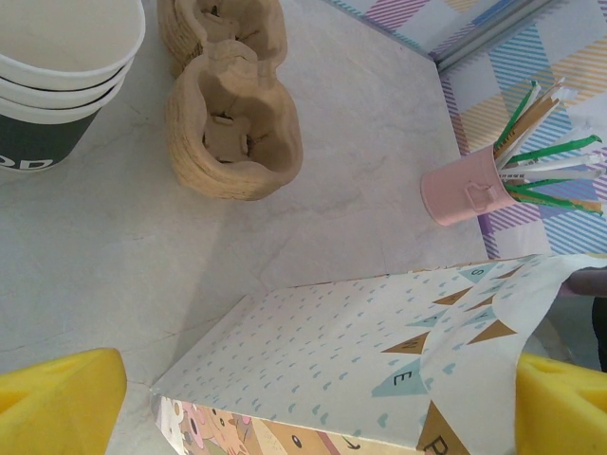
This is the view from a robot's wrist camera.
Operator: If the picture stays fixed, which way must the frame move to put the patterned paper at pixel (401, 360) in the centre, left or right?
Robot: right
Operator: Poking the white cup at pixel (60, 45) so it moves away from the image's vertical centre line: right or left side?
Robot: right
